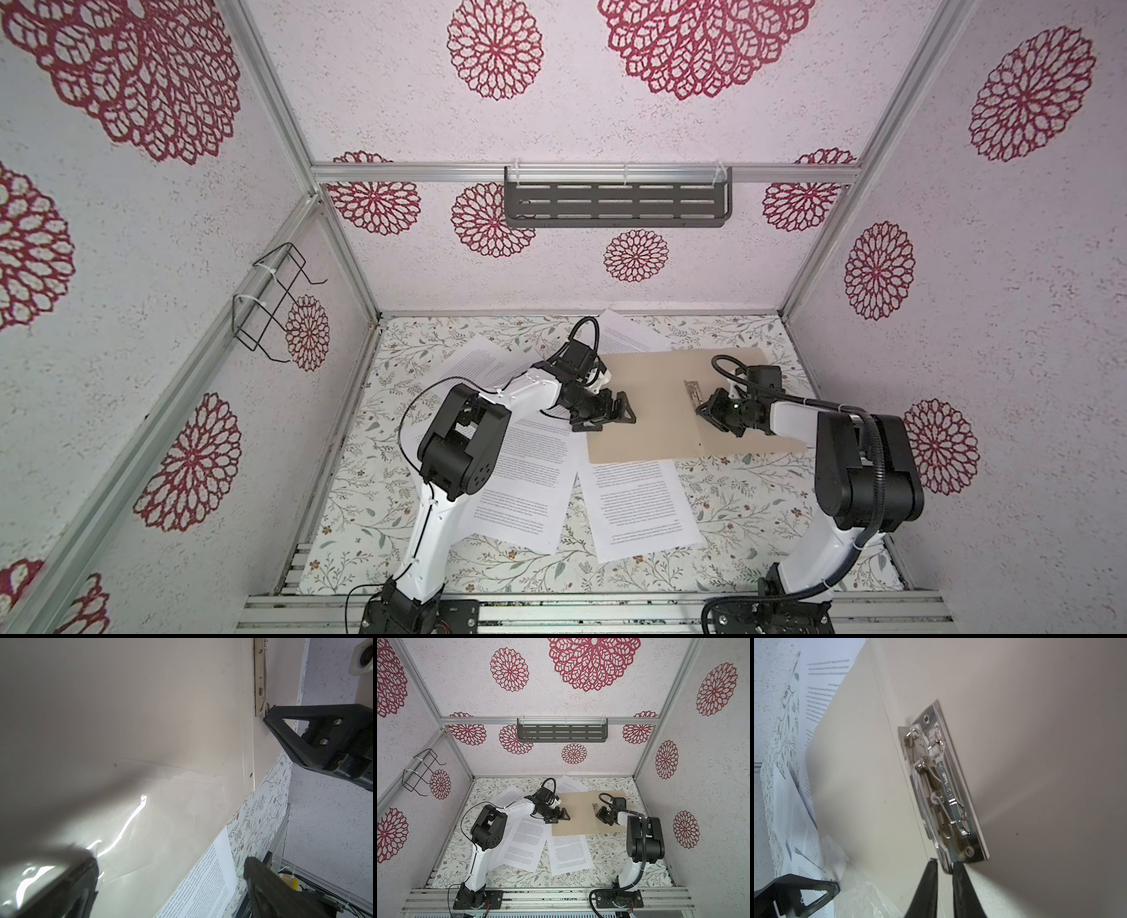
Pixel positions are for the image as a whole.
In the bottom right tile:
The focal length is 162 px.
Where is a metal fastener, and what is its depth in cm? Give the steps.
Position in the image: (941, 787)
Edges: (915, 719), (965, 863)
Apparent size = √((965 − 915)² + (863 − 719)²) = 152 px
True size ≈ 9.9 cm
Depth = focal length × true size / apparent size = 162 × 9.9 / 152 = 10.6 cm
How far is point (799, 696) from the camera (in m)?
0.289
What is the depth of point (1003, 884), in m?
0.092
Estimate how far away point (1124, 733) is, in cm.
6.1
